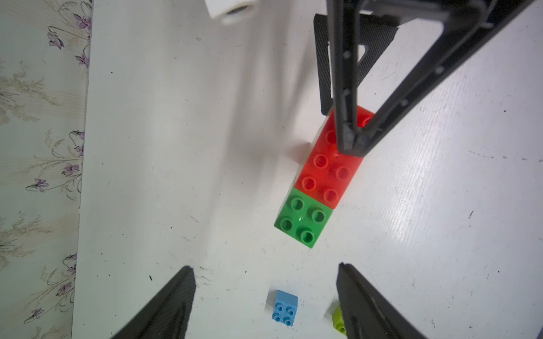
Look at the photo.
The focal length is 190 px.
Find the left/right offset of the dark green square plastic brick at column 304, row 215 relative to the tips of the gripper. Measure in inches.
From here, 1.0 in right.

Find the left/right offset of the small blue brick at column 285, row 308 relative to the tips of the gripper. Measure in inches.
From here, 1.0 in right.

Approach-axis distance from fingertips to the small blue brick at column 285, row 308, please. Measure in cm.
Looks like 9.5 cm.

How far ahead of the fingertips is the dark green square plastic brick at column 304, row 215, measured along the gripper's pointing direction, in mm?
42 mm.

